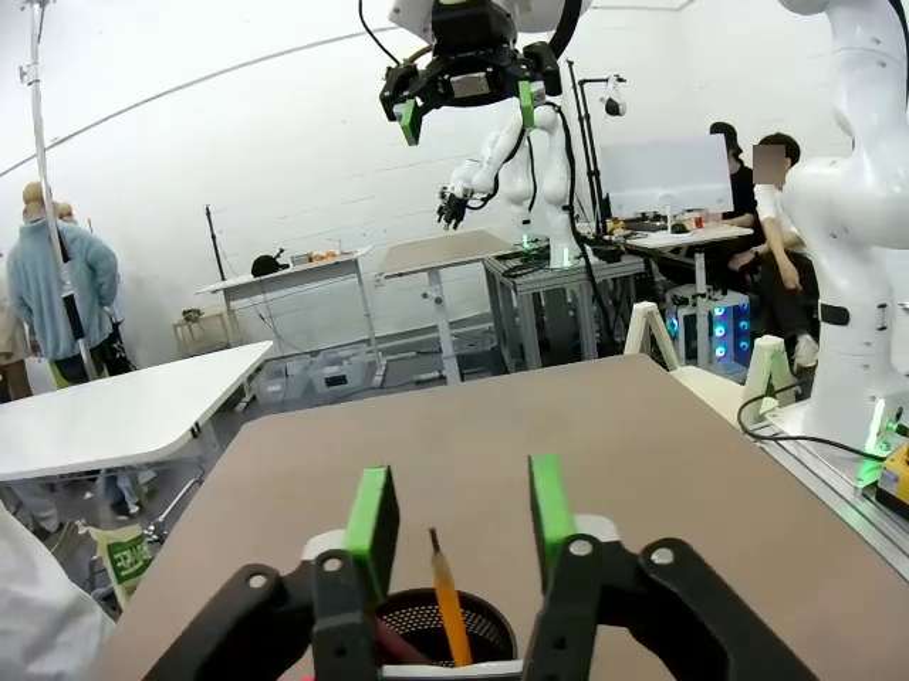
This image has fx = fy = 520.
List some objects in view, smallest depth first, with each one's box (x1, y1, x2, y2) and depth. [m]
white table: [0, 342, 273, 481]; 0.830 m
green white bag: [88, 525, 153, 610]; 1.279 m
white table: [625, 224, 753, 369]; 2.170 m
white computer monitor: [601, 135, 733, 217]; 2.212 m
white table: [379, 230, 513, 384]; 2.450 m
computer tower: [666, 285, 753, 382]; 2.457 m
white table: [196, 247, 386, 411]; 3.238 m
clear plastic bin: [310, 343, 368, 393]; 3.662 m
wooden stool: [172, 309, 232, 358]; 3.745 m
clear plastic bin: [254, 355, 312, 404]; 3.917 m

